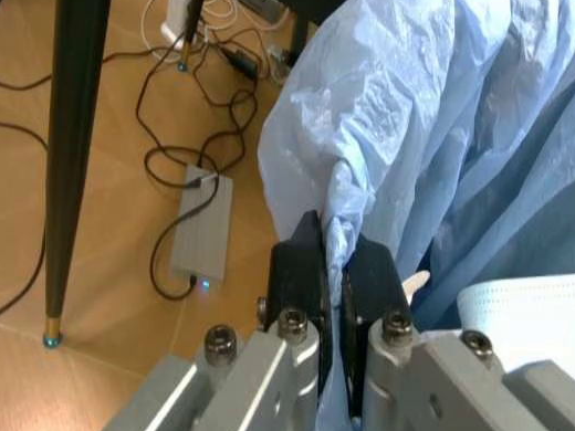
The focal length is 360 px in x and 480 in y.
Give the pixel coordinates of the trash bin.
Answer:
(474, 155)

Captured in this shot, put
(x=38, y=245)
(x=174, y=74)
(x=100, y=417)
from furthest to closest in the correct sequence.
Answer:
(x=174, y=74) → (x=38, y=245) → (x=100, y=417)

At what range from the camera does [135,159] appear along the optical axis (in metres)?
1.007

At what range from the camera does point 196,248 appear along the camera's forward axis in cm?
91.5

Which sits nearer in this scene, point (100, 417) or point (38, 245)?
point (100, 417)

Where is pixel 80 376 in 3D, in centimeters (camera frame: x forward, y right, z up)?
(73.5, -42.9, -25.0)

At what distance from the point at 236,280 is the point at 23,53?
0.761 m

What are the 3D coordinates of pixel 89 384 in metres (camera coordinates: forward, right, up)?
(0.734, -0.410, -0.262)

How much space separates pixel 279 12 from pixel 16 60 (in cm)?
95.9

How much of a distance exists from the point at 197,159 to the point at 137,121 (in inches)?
7.49

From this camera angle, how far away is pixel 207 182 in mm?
1012

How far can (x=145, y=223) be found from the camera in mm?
935

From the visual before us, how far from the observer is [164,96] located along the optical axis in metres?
1.146

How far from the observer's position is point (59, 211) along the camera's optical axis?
0.513m

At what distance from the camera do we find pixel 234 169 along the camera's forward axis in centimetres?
113.0

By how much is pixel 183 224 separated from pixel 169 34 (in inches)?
23.45

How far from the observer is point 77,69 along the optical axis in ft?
1.277

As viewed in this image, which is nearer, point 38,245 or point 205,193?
point 38,245
